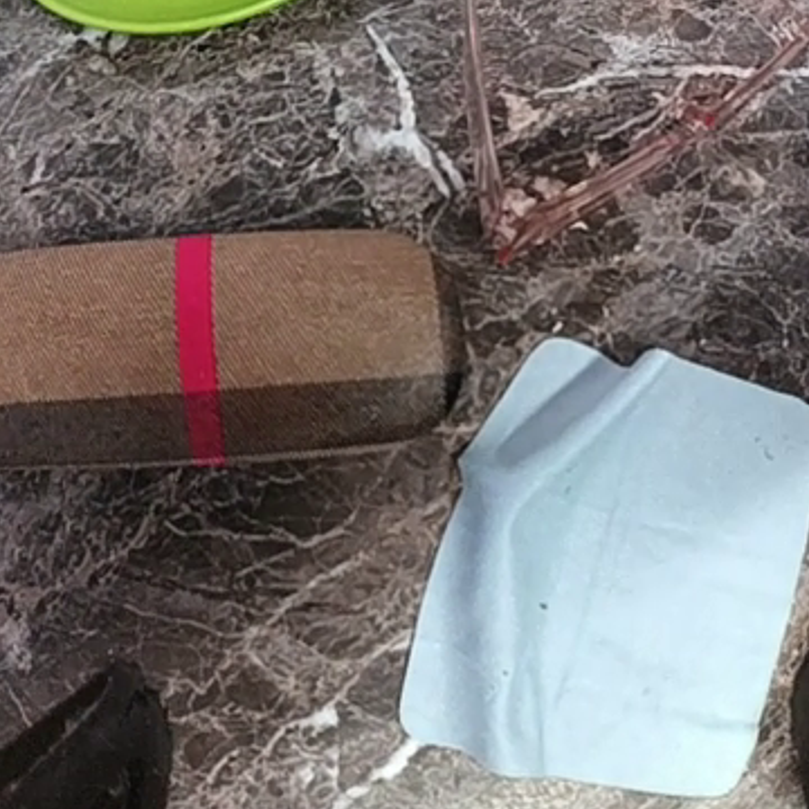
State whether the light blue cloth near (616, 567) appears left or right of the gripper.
Right
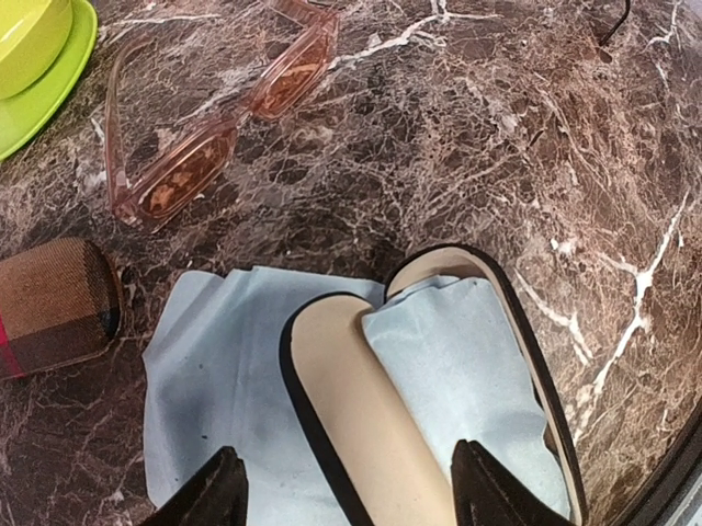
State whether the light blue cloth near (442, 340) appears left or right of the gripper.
Right
